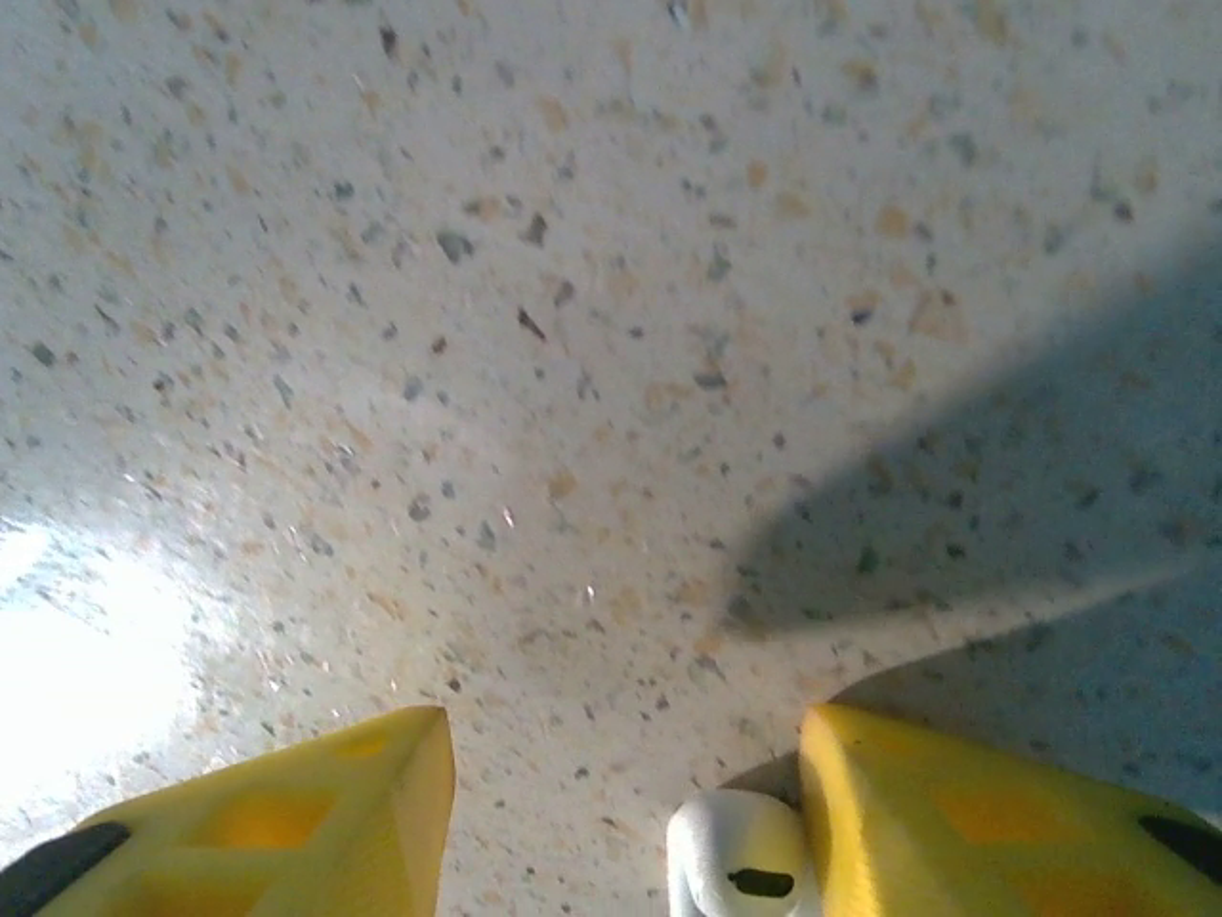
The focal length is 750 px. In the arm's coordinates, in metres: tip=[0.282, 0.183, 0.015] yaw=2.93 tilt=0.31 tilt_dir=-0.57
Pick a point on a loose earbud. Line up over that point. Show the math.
Loose earbud: at (736, 864)
Spot straight below the gripper: (638, 711)
Error right in the picture ≈ 0.015 m
Error up in the picture ≈ -0.013 m
Picture right, in the arm's axes = (cos(yaw), sin(yaw)) = (cos(2.93), sin(2.93)) = (-0.978, 0.210)
Picture up, in the arm's axes = (-sin(yaw), cos(yaw)) = (-0.210, -0.978)
Move = error right × picture right + error up × picture up = 0.015 × (-0.978, 0.210) + (-0.013) × (-0.210, -0.978) = (-0.012, 0.016) m
New position = tip + move = (0.282, 0.183) + (-0.012, 0.016) = (0.270, 0.199) m
Distance to move = √((-0.012)² + 0.016²) = 0.02000 m
Lined up to begin with (within 0.02 m)? 0.02000 ≥ 0.02, so no
